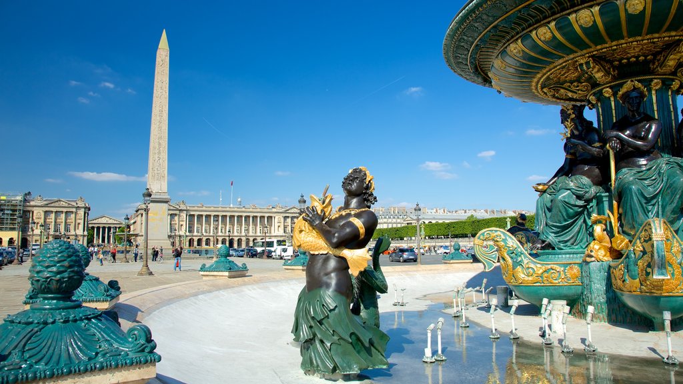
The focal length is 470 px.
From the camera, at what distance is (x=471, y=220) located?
7812cm

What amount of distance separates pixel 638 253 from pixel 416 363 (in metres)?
3.69

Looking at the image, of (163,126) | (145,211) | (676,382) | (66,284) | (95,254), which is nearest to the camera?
(66,284)

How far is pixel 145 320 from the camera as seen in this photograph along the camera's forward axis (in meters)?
6.20

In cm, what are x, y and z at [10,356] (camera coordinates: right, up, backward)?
(-170, -84, -240)

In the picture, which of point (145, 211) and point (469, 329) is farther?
point (145, 211)

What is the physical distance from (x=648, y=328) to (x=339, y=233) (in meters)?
5.36

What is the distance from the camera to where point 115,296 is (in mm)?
5449

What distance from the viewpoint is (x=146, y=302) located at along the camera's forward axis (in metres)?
7.09

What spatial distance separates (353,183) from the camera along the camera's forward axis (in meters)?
4.95

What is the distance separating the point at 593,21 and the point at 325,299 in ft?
21.1

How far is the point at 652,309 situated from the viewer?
6.33 m

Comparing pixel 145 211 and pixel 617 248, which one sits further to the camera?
pixel 145 211

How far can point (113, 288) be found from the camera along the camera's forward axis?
5.85m

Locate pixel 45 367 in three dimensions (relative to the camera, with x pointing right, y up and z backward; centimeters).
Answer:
(-154, -91, -244)

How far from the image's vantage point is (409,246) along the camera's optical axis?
7375cm

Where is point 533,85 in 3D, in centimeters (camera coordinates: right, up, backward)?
(426, 237, -1038)

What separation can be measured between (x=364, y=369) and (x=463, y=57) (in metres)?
8.09

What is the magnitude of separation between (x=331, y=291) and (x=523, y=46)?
21.7 ft

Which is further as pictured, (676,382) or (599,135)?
(599,135)

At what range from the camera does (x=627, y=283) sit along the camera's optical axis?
6.66 meters

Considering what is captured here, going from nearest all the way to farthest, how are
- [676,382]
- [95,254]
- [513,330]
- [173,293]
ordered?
[676,382] < [513,330] < [173,293] < [95,254]

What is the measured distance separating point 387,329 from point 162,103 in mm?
37145
